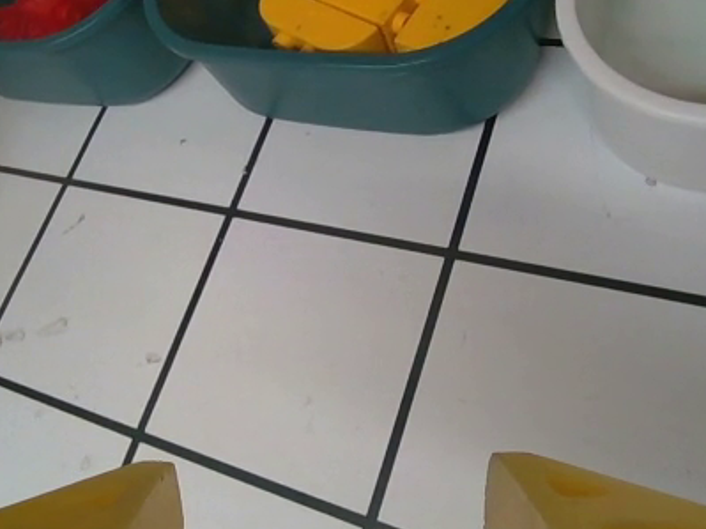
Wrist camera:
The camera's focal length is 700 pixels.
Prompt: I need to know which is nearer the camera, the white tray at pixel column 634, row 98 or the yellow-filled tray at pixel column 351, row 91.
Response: The white tray

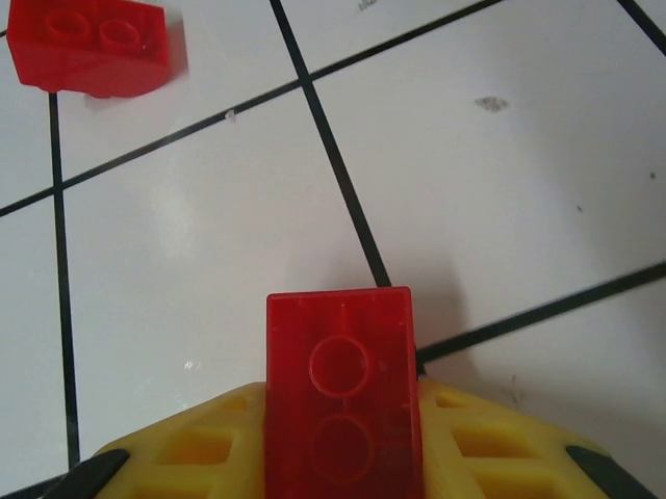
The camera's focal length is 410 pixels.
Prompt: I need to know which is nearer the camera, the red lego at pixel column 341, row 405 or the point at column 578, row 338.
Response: The red lego at pixel column 341, row 405

